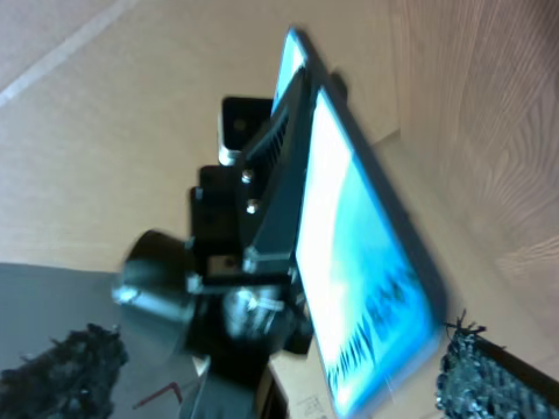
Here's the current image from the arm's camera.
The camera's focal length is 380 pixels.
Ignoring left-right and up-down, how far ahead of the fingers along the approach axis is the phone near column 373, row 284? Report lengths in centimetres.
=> 0.5 centimetres
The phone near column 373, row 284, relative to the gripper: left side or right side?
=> Right
